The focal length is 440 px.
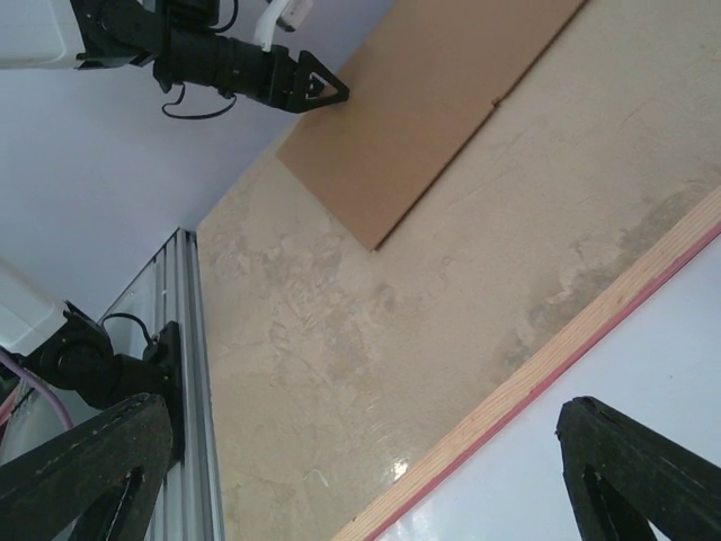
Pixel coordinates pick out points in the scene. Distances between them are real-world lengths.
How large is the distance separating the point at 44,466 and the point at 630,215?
28.5cm

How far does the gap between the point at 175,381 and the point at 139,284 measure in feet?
1.038

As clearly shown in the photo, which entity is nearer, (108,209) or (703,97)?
(703,97)

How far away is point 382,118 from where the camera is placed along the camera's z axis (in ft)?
1.541

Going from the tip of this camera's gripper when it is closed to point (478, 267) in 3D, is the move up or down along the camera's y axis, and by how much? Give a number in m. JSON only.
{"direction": "up", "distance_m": 0.034}

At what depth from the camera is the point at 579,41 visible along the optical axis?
34.1cm

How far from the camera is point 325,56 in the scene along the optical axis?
64.1 centimetres

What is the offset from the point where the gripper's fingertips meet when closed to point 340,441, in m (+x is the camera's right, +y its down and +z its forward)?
(-0.015, 0.092, 0.224)

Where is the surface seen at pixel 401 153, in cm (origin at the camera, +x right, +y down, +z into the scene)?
(3.9, -10.9, 42.0)

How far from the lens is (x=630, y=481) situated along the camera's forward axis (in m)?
0.070

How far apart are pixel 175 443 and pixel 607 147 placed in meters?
0.465

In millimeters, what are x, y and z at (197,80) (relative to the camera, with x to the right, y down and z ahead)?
(-174, -200, 467)

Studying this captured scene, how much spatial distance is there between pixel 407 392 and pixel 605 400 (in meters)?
0.123

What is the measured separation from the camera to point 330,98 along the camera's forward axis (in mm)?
522

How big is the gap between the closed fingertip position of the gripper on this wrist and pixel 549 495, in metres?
0.174

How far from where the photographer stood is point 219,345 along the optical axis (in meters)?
0.489

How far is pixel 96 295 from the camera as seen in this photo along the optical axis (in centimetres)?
77.6

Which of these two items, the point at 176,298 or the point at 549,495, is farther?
the point at 176,298

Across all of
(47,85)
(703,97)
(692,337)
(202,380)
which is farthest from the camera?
(47,85)

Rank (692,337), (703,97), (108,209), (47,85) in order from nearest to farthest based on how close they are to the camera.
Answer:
(692,337) → (703,97) → (47,85) → (108,209)

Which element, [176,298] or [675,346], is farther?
[176,298]

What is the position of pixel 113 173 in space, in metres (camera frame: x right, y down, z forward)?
(-0.372, -0.143, 0.657)

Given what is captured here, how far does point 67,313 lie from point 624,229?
475 millimetres

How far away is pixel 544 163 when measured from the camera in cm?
31.1

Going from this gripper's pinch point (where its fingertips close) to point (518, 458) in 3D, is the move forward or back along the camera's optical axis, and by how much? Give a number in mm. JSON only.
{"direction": "forward", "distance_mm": 139}

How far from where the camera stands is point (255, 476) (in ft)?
1.184
